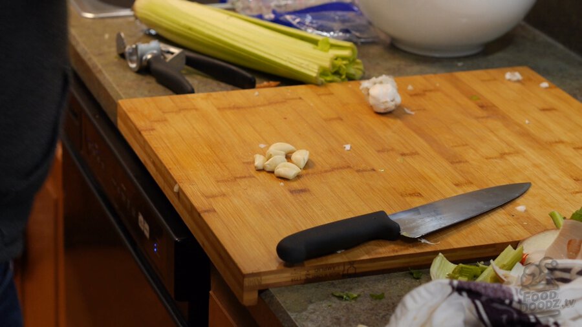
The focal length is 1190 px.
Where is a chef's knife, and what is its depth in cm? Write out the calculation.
Pixel: (395, 223)
Edge pixels: (277, 253), (529, 187)
Size in pixels = sqrt((529 - 277)^2 + (253 - 187)^2) = 260 px
Physical size ≈ 28.4 cm
Distance = focal length * physical size / size in pixels = 1190 * 28.4 / 260 = 130.0 cm
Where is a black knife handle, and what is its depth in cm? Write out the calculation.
Pixel: (336, 237)
Edge pixels: (277, 251), (396, 223)
Size in pixels = sqrt((396 - 277)^2 + (251 - 223)^2) = 122 px
Physical size ≈ 13.0 cm
Distance = focal length * physical size / size in pixels = 1190 * 13.0 / 122 = 126.8 cm
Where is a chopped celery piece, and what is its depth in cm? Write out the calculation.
Pixel: (502, 263)
Edge pixels: (476, 281), (522, 247)
Size in pixels = sqrt((522 - 476)^2 + (281 - 247)^2) = 57 px
Physical size ≈ 6.0 cm
Distance = focal length * physical size / size in pixels = 1190 * 6.0 / 57 = 125.3 cm
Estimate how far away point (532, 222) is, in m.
1.37
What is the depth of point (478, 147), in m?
1.55
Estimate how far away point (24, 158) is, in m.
1.19
